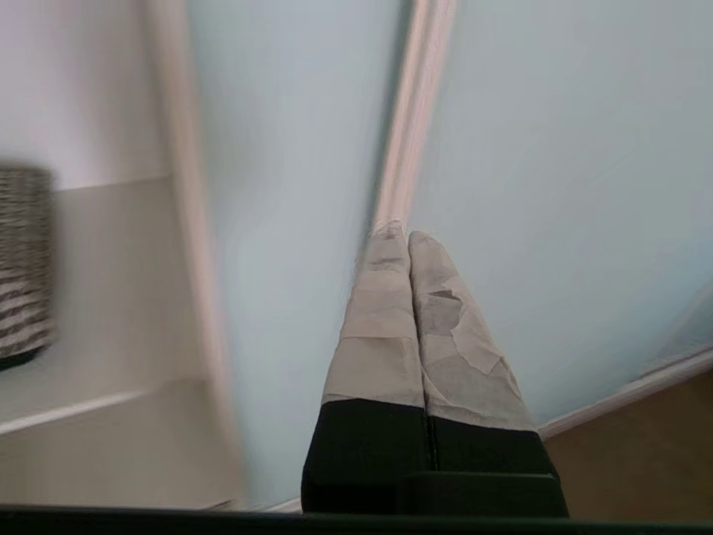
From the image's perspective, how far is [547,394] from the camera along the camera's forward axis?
1044mm

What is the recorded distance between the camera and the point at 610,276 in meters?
0.761

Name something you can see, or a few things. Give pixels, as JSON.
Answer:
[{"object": "frosted aqua glass sliding door", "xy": [299, 222]}]

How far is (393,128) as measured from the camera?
0.410 meters

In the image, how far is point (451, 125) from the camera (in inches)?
16.95

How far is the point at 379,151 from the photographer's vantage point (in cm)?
42.4

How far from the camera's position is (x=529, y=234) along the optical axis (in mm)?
597
